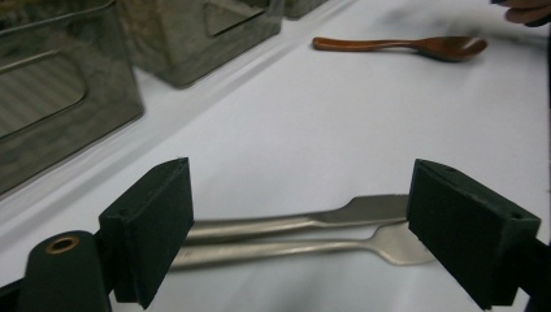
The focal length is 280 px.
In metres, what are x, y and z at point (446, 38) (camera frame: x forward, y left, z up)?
(0.296, -0.180, 0.125)

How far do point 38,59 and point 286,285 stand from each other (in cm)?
16.1

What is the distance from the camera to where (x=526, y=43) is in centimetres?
33.8

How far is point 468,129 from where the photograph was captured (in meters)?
0.224

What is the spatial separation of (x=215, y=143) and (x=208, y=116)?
0.029 m

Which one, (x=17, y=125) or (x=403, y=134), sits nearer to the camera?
(x=17, y=125)

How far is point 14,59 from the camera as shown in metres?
0.128

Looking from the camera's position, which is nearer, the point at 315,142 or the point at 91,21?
the point at 91,21

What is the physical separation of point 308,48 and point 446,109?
0.466 feet

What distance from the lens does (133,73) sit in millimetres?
184

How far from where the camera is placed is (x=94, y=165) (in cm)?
17.3

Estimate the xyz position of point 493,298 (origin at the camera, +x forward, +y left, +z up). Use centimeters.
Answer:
(6.5, -5.0, -3.3)

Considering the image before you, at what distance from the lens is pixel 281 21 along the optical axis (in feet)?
0.983

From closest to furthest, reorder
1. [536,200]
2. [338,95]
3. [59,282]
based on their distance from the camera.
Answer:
[59,282] < [536,200] < [338,95]

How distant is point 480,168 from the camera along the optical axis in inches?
7.72

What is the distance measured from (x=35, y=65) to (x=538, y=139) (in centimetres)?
33.7

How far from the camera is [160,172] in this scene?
85 millimetres

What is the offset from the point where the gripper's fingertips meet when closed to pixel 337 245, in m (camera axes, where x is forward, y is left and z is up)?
(0.033, -0.022, -0.039)

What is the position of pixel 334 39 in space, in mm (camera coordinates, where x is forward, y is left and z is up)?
(295, -62, 122)

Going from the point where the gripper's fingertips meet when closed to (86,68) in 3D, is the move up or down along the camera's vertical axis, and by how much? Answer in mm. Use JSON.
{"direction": "up", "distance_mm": 56}

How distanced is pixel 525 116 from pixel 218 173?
263 millimetres

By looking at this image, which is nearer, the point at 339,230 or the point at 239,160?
the point at 339,230

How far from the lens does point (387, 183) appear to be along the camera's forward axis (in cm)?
18.0

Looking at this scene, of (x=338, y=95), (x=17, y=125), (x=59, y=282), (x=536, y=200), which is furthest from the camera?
(x=338, y=95)

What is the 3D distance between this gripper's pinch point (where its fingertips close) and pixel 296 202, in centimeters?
5.6

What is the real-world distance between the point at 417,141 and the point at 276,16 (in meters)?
0.185

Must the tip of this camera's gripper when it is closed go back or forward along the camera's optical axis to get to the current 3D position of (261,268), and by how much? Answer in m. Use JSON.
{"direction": "forward", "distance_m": 0.024}
